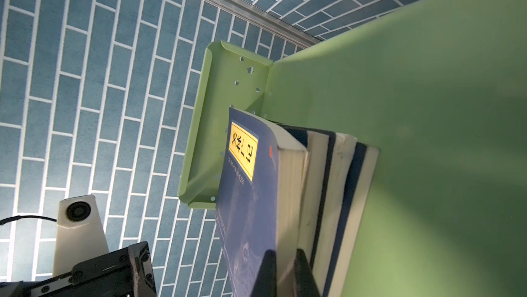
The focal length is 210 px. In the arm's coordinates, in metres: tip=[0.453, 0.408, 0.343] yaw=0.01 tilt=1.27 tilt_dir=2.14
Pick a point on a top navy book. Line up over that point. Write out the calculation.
Top navy book: at (251, 204)
Going straight down, the gripper lands at: (348, 259)
Error right in the picture ≈ -0.039 m
Error up in the picture ≈ 0.029 m
Picture right, in the arm's axes = (cos(yaw), sin(yaw)) = (cos(0.01), sin(0.01)) = (1.000, 0.010)
Picture up, in the arm's axes = (-sin(yaw), cos(yaw)) = (-0.010, 1.000)
Move = error right * picture right + error up * picture up = -0.039 * (1.000, 0.010) + 0.029 * (-0.010, 1.000) = (-0.039, 0.029) m
Goal = tip + move = (0.453, 0.408) + (-0.039, 0.029) = (0.414, 0.437) m
Length of the move = sqrt((-0.039)^2 + 0.029^2) = 0.049 m
Already lined up (within 0.02 m)? 0.049 >= 0.02, so no
